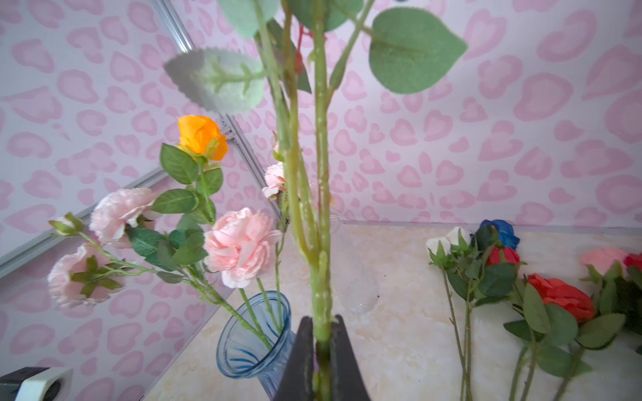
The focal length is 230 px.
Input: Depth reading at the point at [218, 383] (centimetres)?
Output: 48.8
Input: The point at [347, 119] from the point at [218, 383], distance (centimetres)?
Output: 64.4
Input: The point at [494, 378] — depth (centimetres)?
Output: 31.4
